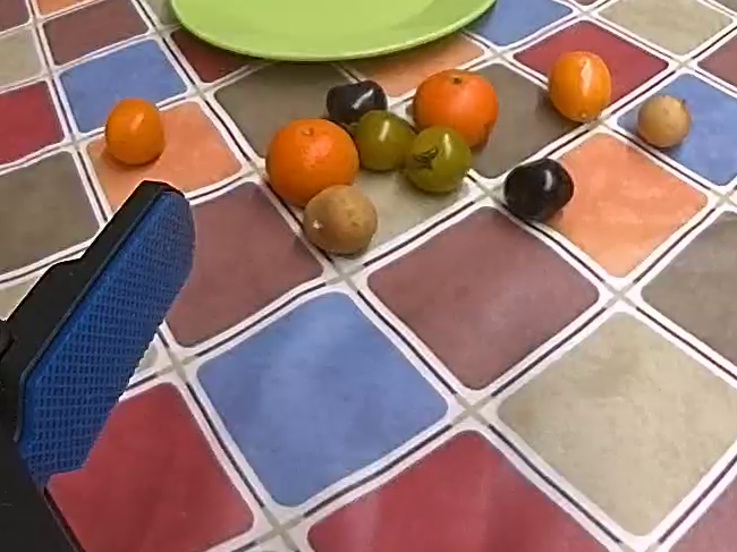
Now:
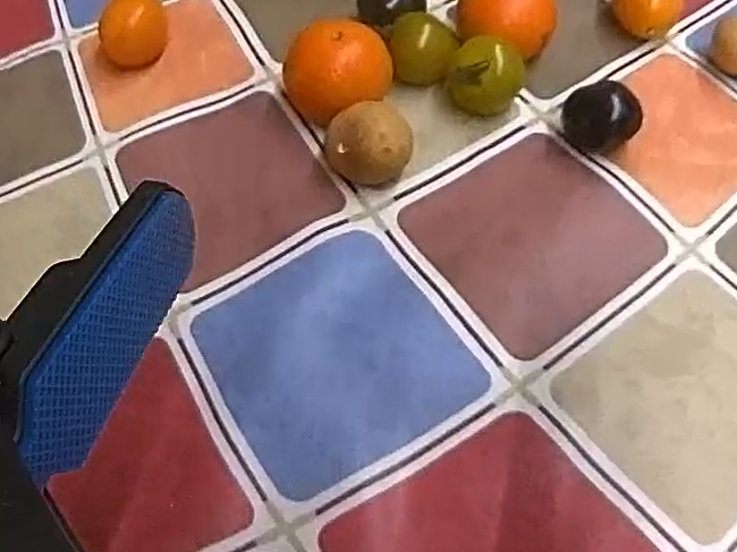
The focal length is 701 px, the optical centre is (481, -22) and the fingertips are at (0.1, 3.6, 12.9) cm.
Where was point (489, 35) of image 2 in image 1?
[438, 127]
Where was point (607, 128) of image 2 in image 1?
[542, 199]
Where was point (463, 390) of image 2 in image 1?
[425, 415]
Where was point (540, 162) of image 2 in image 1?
[487, 230]
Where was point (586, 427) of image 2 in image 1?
[530, 442]
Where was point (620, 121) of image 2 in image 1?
[552, 192]
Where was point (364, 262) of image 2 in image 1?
[340, 317]
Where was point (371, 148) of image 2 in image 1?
[341, 223]
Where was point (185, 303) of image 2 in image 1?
[191, 354]
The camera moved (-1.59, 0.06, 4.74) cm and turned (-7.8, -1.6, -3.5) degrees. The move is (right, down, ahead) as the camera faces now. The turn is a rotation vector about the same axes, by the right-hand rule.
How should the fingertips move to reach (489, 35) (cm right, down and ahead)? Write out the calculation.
Same point in image 1: (438, 127)
Lens distortion: small
Without the rotation = (438, 127) rotated by (7.8, 1.6, 3.5) degrees = (452, 27)
Parallax in x = 452 - 489 = -37 px
Pixels from centre = 452 - 481 = -29 px
Depth = (focal length · move right - pixels from centre · move ahead) / parallax = (701 · (-1.59) - (-29) · 4.74) / (-37) = (-1114.59 - (-137.46)) / (-37) = -977.13 / (-37) = 26.4 cm
Right of the camera = (x - centre x) · depth / focal length = (489 - 481) · 26.4 / 701 = 0.3 cm
Down from the camera = (y - centre y) · depth / focal length = (35 - (-22)) · 26.4 / 701 = 2.1 cm
Offset = (right, down, depth) - fingertips = (0.3, 2.1, 26.4) - (0.1, 3.6, 12.9) = (0.2, -1.5, 13.5) cm
Is that point where the fingertips would close? no
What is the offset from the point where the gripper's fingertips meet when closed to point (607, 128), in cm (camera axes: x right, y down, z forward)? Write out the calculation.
Same point in image 1: (542, 199)
Lens distortion: small
Without the rotation = (542, 199) rotated by (7.8, 1.6, 3.5) degrees = (549, 102)
Parallax in x = 549 - 607 = -58 px
Pixels from centre = 549 - 481 = 68 px
Depth = (focal length · move right - pixels from centre · move ahead) / parallax = (701 · (-1.59) - 68 · 4.74) / (-58) = (-1114.59 - 322.32) / (-58) = -1436.91 / (-58) = 24.8 cm
Right of the camera = (x - centre x) · depth / focal length = (607 - 481) · 24.8 / 701 = 4.5 cm
Down from the camera = (y - centre y) · depth / focal length = (128 - (-22)) · 24.8 / 701 = 5.3 cm
Offset = (right, down, depth) - fingertips = (4.5, 5.3, 24.8) - (0.1, 3.6, 12.9) = (4.4, 1.7, 11.9) cm
Is that point where the fingertips would close? no
